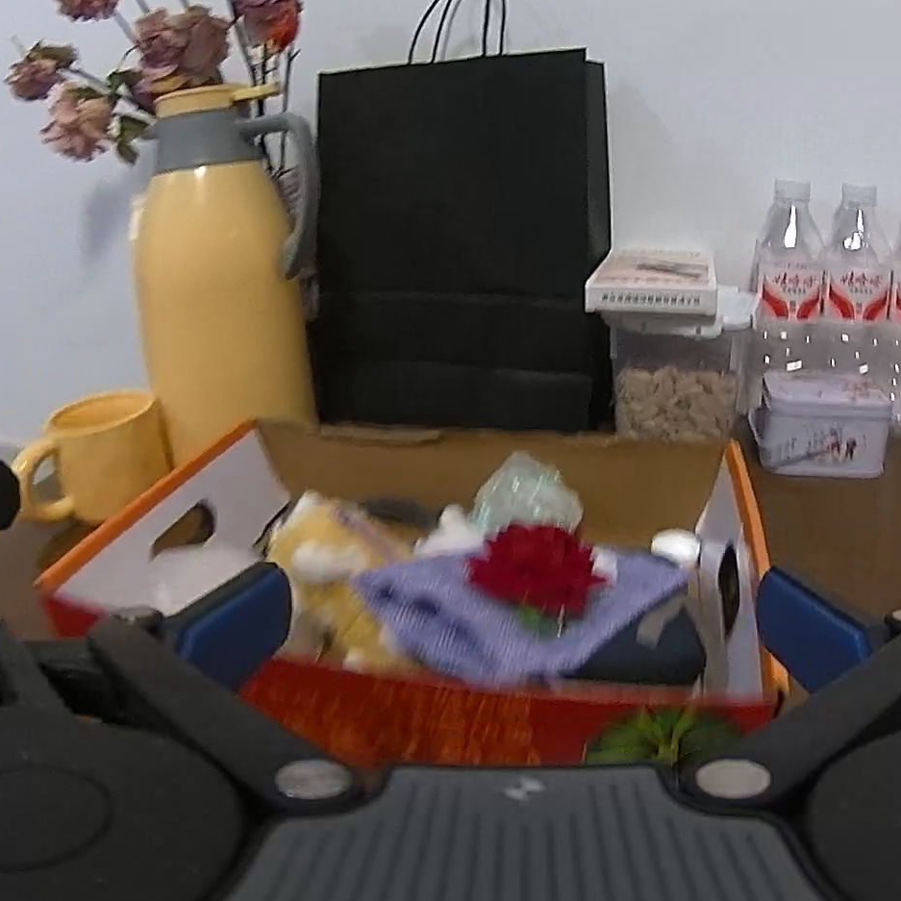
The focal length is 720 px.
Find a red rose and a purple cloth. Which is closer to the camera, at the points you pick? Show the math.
Red rose: at (538, 568), depth: about 29.0 cm
Purple cloth: at (463, 633), depth: about 25.3 cm
Comparison: 25.3 < 29.0
Closer: purple cloth
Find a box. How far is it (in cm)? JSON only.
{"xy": [815, 425], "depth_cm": 52.8}
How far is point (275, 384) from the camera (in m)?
0.54
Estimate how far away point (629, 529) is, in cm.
45.7
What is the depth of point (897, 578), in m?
0.40
